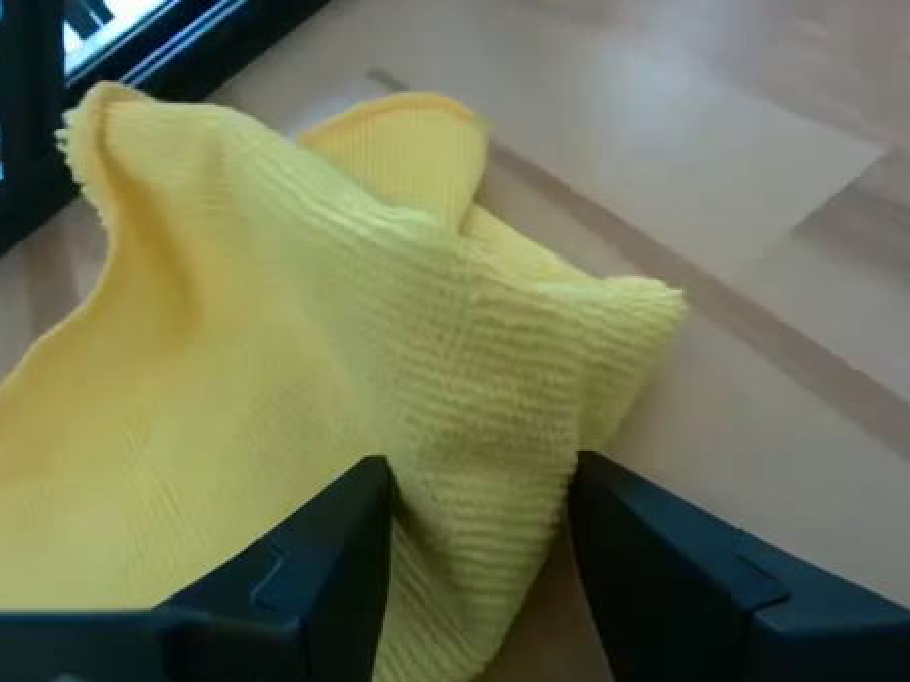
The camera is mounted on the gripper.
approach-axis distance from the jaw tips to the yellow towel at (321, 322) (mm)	18
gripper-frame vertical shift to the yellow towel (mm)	up 23
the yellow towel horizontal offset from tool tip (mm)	left 27
